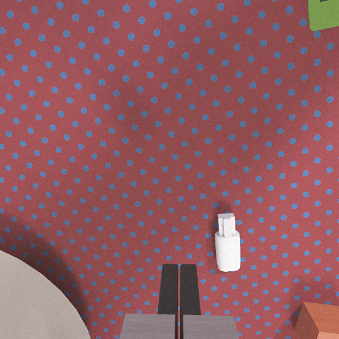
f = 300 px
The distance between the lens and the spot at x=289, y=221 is 22.6 cm.
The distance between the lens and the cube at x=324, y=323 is 22.7 cm.
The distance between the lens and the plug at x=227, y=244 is 22.0 cm.
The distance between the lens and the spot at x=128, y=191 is 22.3 cm.
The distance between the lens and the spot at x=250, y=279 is 24.3 cm.
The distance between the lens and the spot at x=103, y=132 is 21.1 cm.
